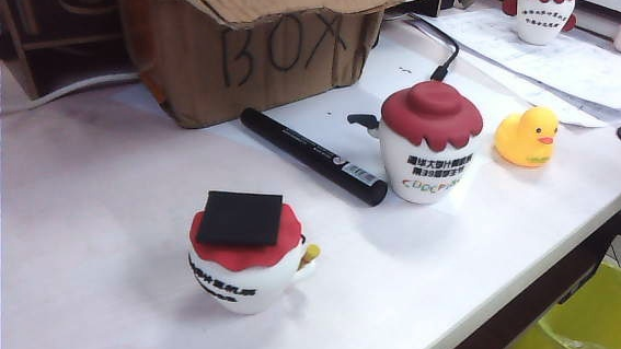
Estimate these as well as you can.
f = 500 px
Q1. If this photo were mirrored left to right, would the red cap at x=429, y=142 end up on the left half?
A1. yes

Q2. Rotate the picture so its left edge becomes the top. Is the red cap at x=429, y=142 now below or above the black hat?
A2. below

